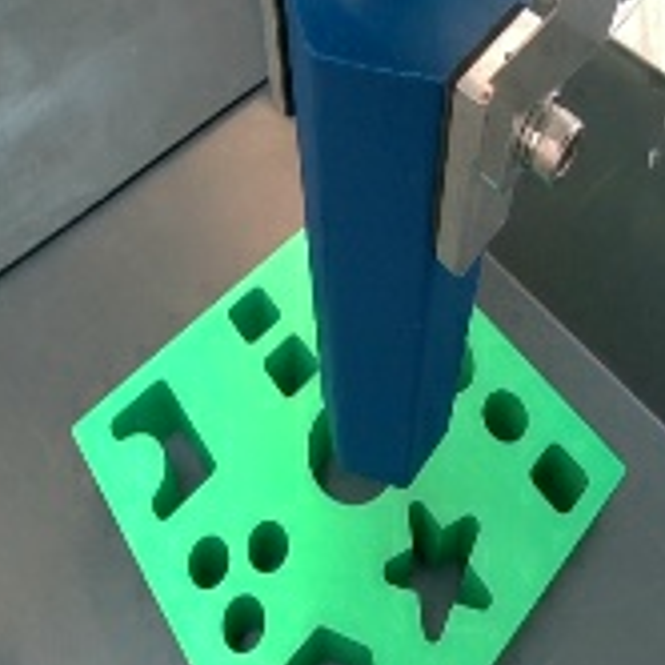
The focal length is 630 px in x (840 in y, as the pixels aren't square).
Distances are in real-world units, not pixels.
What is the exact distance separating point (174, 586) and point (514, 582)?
17.8 cm

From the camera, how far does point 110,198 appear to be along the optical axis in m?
0.53

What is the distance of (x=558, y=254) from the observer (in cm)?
43.6

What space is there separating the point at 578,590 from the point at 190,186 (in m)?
0.37

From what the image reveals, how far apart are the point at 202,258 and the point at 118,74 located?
5.75 inches

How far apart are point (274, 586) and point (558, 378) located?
22.9 cm

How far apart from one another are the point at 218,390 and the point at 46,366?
6.08 inches

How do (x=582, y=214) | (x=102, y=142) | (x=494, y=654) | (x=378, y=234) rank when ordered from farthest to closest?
(x=102, y=142) > (x=582, y=214) > (x=494, y=654) > (x=378, y=234)

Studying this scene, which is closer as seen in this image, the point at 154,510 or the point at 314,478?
the point at 154,510

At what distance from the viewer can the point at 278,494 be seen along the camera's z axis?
0.35 metres

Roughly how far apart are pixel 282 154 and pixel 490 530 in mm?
310

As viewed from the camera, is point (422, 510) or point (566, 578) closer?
point (422, 510)

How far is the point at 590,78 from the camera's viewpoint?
36.7 cm

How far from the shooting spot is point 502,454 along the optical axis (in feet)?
1.19

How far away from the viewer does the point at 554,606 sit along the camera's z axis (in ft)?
1.22

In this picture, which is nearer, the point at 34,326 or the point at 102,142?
the point at 34,326

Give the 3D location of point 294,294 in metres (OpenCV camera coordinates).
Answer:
(-0.025, -0.019, 0.416)

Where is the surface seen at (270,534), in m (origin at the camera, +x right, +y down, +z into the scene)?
(-0.034, 0.085, 0.357)

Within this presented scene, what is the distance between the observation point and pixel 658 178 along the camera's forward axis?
0.36m

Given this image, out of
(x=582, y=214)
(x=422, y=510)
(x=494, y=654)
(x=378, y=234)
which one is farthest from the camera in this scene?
(x=582, y=214)

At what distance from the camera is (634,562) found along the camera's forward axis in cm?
38.1

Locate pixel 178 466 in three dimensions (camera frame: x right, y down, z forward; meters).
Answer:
(-0.100, 0.065, 0.414)

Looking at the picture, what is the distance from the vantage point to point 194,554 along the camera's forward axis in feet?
1.14
